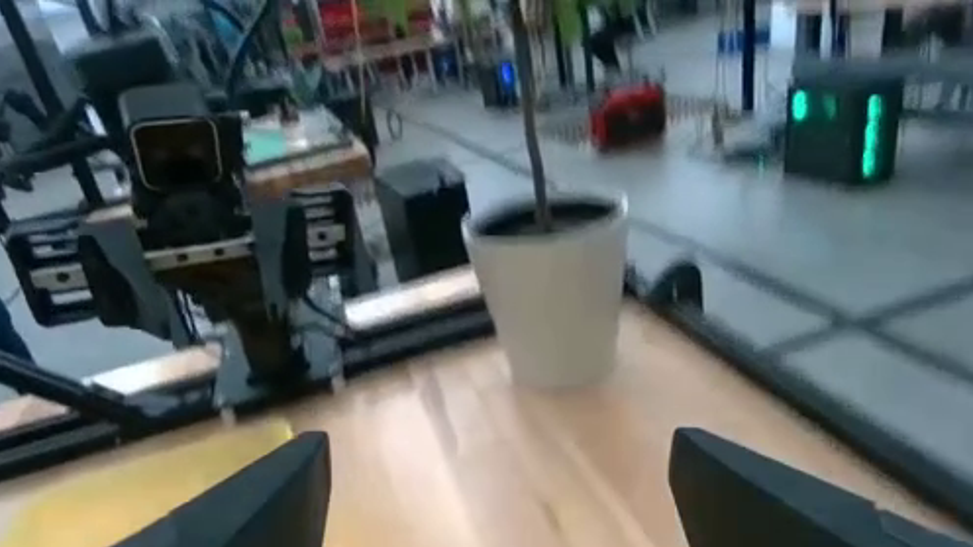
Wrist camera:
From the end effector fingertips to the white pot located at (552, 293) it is 38.2 centimeters.
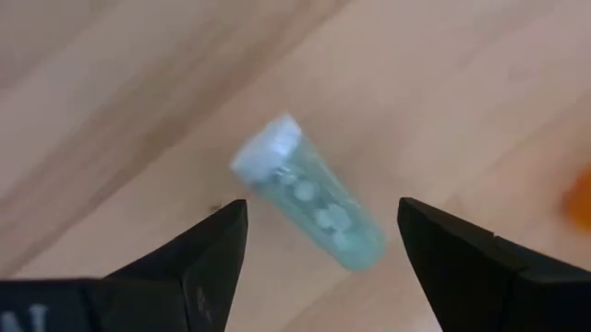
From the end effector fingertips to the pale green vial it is 1.4 centimeters.
